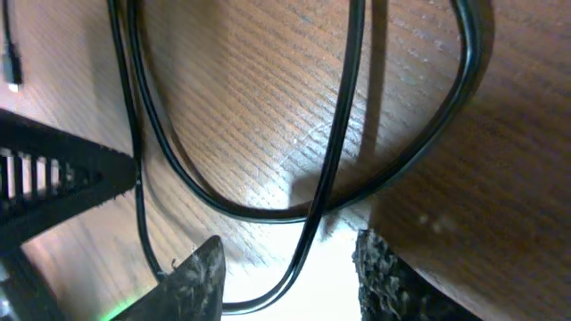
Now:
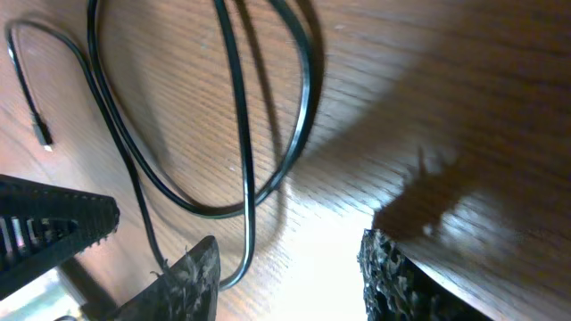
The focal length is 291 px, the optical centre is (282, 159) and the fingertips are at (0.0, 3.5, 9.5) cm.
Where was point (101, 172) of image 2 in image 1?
[85, 132]
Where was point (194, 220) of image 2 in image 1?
[207, 215]
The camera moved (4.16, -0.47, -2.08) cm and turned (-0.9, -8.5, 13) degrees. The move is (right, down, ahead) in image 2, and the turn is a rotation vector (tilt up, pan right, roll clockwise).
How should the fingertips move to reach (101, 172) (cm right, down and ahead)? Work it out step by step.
Match in image 1: (85, 132)
Lens distortion: small
Corrected for the turn = (85, 132) rotated by (0.9, 8.5, -13) degrees = (141, 167)
Disparity in x = 141 - 101 = 40 px
Pixels from centre = 141 - 282 = -141 px
Depth = (focal length × move right - pixels from centre × move ahead) / disparity = (291 × 4.16 - (-141) × (-2.08)) / 40 = (1210.56 - 293.28) / 40 = 917.28 / 40 = 22.9 cm
Right of the camera ≈ -14.5 cm
Down from the camera ≈ 1.1 cm
Offset = (right, down, depth) - fingertips = (-14.5, 1.1, 22.9) - (0.0, 3.5, 9.5) = (-14.5, -2.4, 13.4) cm
Would closing now pinch that exact spot? no
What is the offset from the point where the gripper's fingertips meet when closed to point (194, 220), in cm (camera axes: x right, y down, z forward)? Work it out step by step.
Match in image 1: (207, 215)
Lens distortion: small
Corrected for the turn = (207, 215) rotated by (0.9, 8.5, -13) degrees = (265, 219)
Disparity in x = 265 - 194 = 71 px
Pixels from centre = 265 - 282 = -17 px
Depth = (focal length × move right - pixels from centre × move ahead) / disparity = (291 × 4.16 - (-17) × (-2.08)) / 71 = (1210.56 - 35.36) / 71 = 1175.2 / 71 = 16.6 cm
Right of the camera = (x - centre x) × depth / focal length = (194 - 282) × 16.6 / 291 = -5.0 cm
Down from the camera = (y - centre y) × depth / focal length = (220 - 159) × 16.6 / 291 = 3.5 cm
Offset = (right, down, depth) - fingertips = (-5.0, 3.5, 16.6) - (0.0, 3.5, 9.5) = (-5.0, 0.0, 7.1) cm
Would closing now pinch that exact spot? no
